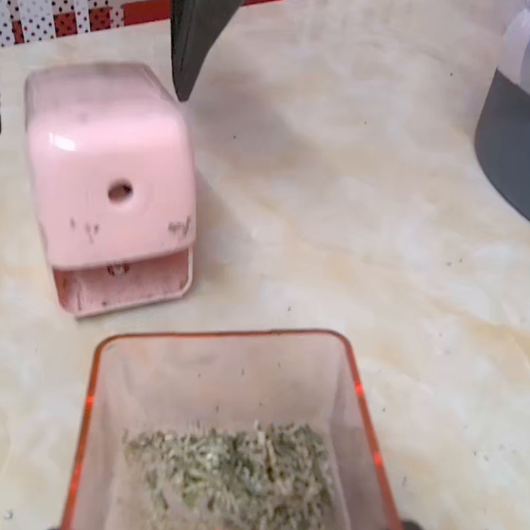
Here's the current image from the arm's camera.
Give me the range from the camera to the sharpener at pixel column 111, row 150.
[1] 275mm
[2] 168mm
2
Hey, how wide's the sharpener at pixel column 111, row 150?
[1] 15mm
[2] 53mm
[3] 28mm
2
